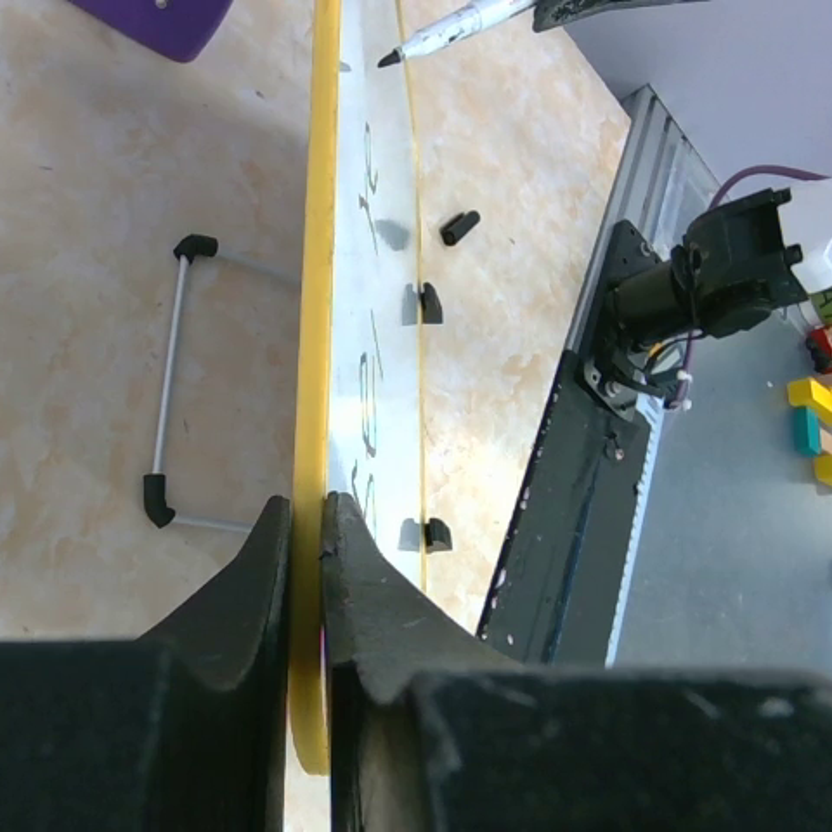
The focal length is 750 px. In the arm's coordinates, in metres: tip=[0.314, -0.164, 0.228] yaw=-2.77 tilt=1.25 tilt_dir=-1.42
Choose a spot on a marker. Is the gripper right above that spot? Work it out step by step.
Marker: pixel (434, 35)
Where the gripper would land: (37, 590)
Offset right in the picture ≈ 0.056 m
Offset up in the picture ≈ 0.162 m
Picture right, in the arm's axes = (cos(yaw), sin(yaw)) = (cos(-2.77), sin(-2.77)) = (-0.932, -0.363)
Picture up, in the arm's axes = (-sin(yaw), cos(yaw)) = (0.363, -0.932)
Move = offset right × picture right + offset up × picture up = 0.056 × (-0.932, -0.363) + 0.162 × (0.363, -0.932) = (0.007, -0.171) m
Target = tip + move = (0.314, -0.164) + (0.007, -0.171) = (0.321, -0.335) m
Length of the move = √(0.007² + (-0.171)²) = 0.171 m
Lined up (within 0.02 m)? 0.171 ≥ 0.02, so no
